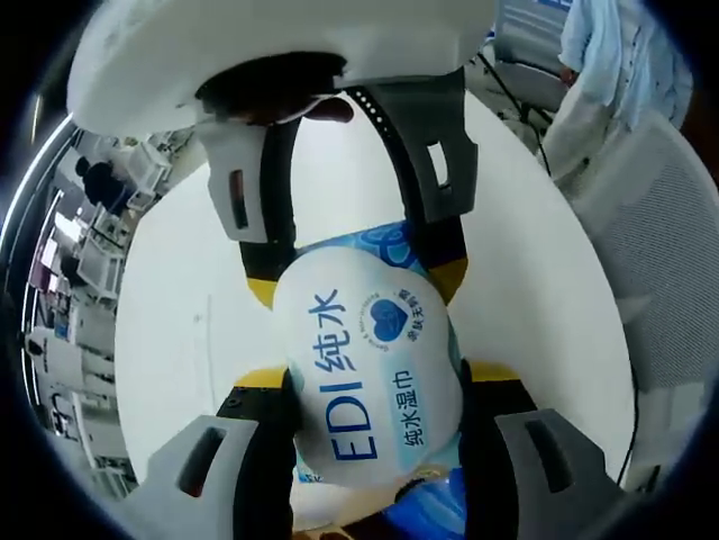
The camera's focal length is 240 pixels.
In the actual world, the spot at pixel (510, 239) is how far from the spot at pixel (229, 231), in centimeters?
approx. 27.6 cm
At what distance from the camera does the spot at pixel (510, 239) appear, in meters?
approx. 0.246 m
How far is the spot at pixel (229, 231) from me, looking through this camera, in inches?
approx. 3.6 in
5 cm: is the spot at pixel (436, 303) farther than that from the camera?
yes
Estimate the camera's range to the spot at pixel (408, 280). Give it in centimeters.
approx. 9.7 cm
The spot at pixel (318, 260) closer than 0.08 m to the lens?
no
